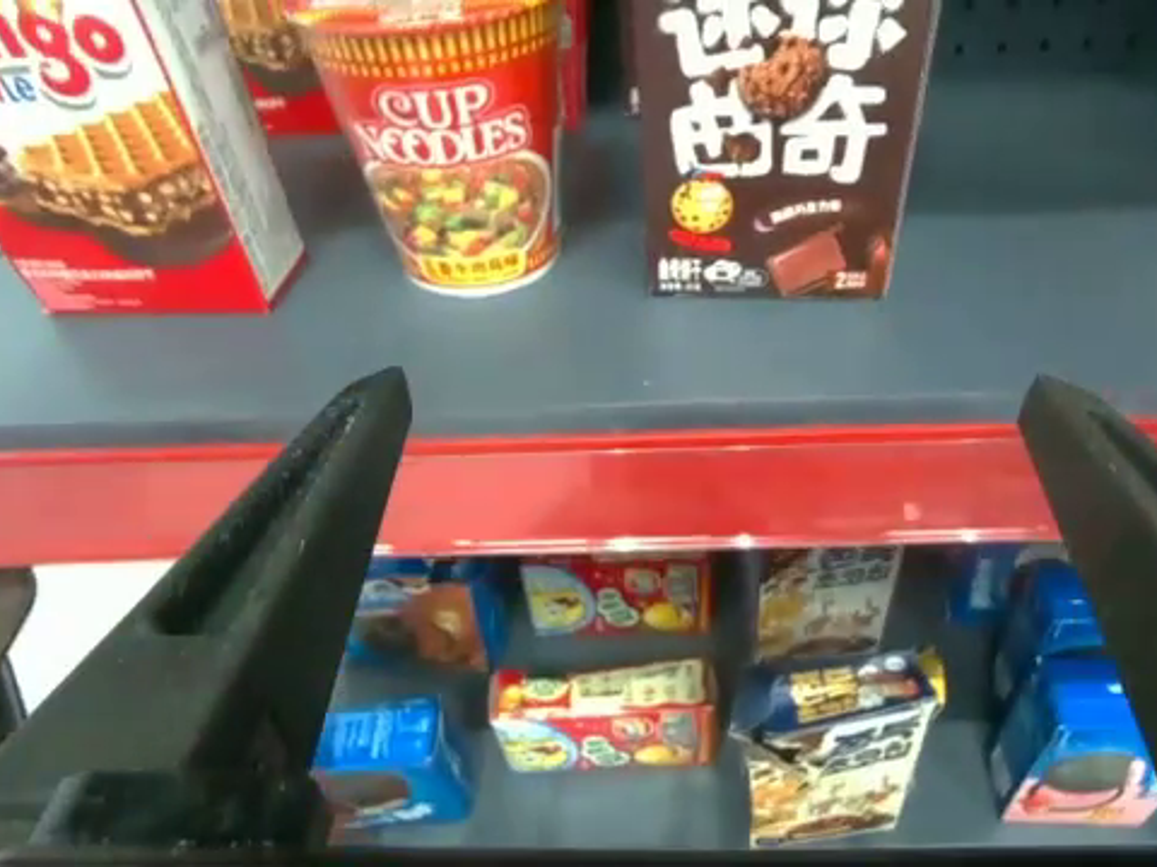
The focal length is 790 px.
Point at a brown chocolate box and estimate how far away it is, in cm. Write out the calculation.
Position in the image: (779, 145)
Edge pixels: (642, 149), (912, 149)
Size in the image = 912 - 642 = 270 px
Physical size ≈ 8.6 cm
Depth = focal length * physical size / size in the image = 790 * 8.6 / 270 = 25.2 cm
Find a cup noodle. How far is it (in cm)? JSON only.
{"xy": [454, 133], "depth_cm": 25.2}
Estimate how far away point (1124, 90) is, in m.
0.427
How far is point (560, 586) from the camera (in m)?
0.625
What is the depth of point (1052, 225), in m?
0.325
